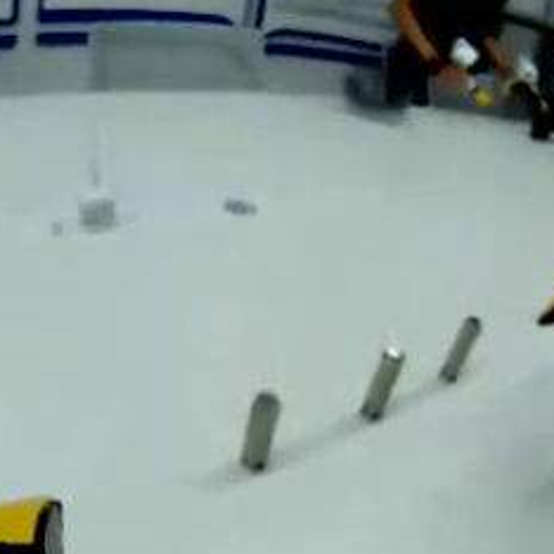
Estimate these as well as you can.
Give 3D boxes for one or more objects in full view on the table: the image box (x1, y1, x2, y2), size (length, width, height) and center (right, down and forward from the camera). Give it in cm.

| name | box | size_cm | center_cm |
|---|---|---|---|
| silver metal cylinder | [241, 391, 282, 471] | [1.5, 0.8, 5.5] | [-1.1, 8.9, 26.7] |

